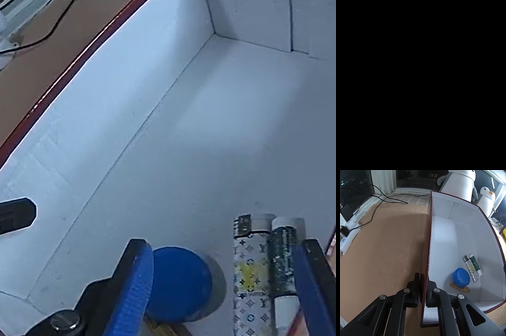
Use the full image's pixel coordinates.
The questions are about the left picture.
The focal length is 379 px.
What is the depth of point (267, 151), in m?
0.285
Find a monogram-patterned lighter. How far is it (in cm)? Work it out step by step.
Position in the image: (251, 293)
Edge pixels: (233, 278), (274, 277)
Span in pixels = sqrt((274 - 233)^2 + (278 - 277)^2) = 41 px
True span ≈ 2.5 cm
Distance = focal length * true span / span in pixels = 379 * 2.5 / 41 = 23.1 cm
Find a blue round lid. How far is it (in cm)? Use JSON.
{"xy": [180, 281], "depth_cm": 22.0}
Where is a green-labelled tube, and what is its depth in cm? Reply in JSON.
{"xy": [283, 266], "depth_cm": 22.2}
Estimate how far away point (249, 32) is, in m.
0.346
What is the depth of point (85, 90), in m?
0.244
